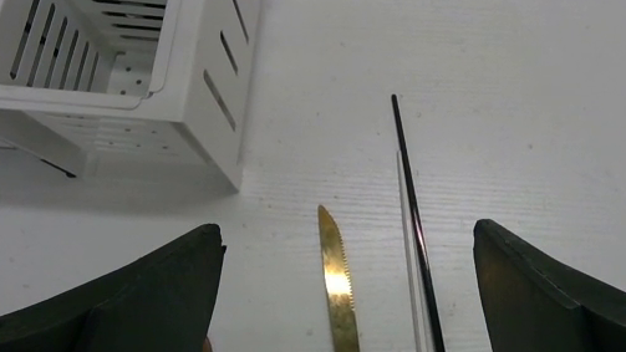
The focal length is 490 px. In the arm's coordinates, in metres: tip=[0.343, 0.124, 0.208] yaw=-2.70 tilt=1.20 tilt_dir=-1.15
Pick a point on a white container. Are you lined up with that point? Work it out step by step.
White container: at (108, 37)
Where the gripper would land if lowered vertically: (341, 289)
Error right in the image ≈ -0.150 m
Error up in the image ≈ 0.151 m
Image right, in the arm's axes = (cos(yaw), sin(yaw)) = (cos(-2.70), sin(-2.70)) = (-0.904, -0.427)
Image up, in the arm's axes = (-sin(yaw), cos(yaw)) = (0.427, -0.904)
Move = error right × image right + error up × image up = -0.150 × (-0.904, -0.427) + 0.151 × (0.427, -0.904) = (0.200, -0.072) m
Target = tip + move = (0.343, 0.124) + (0.200, -0.072) = (0.543, 0.052) m
Distance to move = √(0.200² + (-0.072)²) = 0.213 m
Lined up (within 0.02 m)? 0.213 ≥ 0.02, so no
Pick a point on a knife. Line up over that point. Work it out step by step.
Knife: at (335, 265)
Where the gripper would land if lowered vertically: (341, 289)
Error right in the image ≈ -0.004 m
Error up in the image ≈ 0.015 m
Image right, in the arm's axes = (cos(yaw), sin(yaw)) = (cos(-2.70), sin(-2.70)) = (-0.904, -0.427)
Image up, in the arm's axes = (-sin(yaw), cos(yaw)) = (0.427, -0.904)
Move = error right × image right + error up × image up = -0.004 × (-0.904, -0.427) + 0.015 × (0.427, -0.904) = (0.010, -0.012) m
Target = tip + move = (0.343, 0.124) + (0.010, -0.012) = (0.353, 0.112) m
Distance to move = √(0.010² + (-0.012)²) = 0.016 m
Lined up before moving (within 0.02 m)? 0.016 < 0.02, so yes
